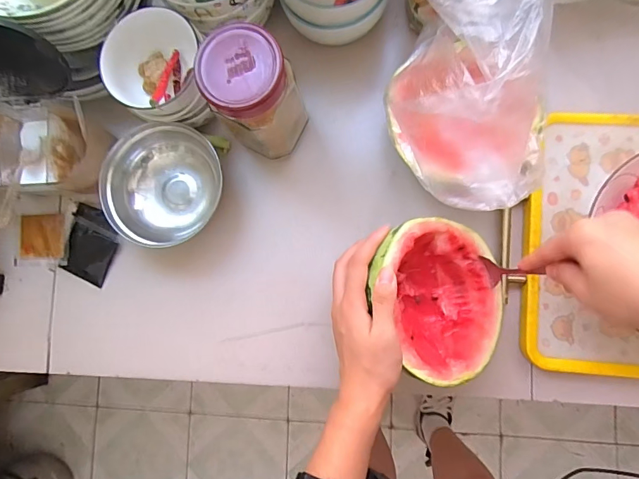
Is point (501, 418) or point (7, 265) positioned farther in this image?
point (501, 418)

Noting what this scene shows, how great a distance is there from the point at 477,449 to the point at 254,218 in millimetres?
994

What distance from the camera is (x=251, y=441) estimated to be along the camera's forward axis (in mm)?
1266

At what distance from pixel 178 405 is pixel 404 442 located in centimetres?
65.5

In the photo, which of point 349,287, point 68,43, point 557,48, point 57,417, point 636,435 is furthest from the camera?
point 57,417

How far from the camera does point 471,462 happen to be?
831mm

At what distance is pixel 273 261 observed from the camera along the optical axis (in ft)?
1.688

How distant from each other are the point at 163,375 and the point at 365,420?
0.969ft

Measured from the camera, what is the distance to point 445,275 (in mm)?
463

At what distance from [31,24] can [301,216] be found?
32.9cm

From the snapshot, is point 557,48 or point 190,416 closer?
point 557,48

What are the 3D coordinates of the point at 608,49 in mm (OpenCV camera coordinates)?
(351, -231, 505)

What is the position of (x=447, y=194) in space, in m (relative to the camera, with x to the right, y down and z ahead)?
(0.123, -0.043, 0.398)

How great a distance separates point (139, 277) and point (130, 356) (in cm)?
10.3

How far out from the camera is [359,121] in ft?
1.713

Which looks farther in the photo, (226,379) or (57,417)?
(57,417)

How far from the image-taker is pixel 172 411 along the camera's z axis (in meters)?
1.214

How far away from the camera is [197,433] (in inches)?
47.64

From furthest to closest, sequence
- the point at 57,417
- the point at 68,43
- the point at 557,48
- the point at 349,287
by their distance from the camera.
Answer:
the point at 57,417
the point at 557,48
the point at 68,43
the point at 349,287

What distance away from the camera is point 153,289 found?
535mm

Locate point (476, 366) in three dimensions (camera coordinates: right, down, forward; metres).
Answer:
(0.157, 0.127, 0.416)

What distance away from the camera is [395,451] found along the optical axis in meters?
1.147

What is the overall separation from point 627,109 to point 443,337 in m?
0.338
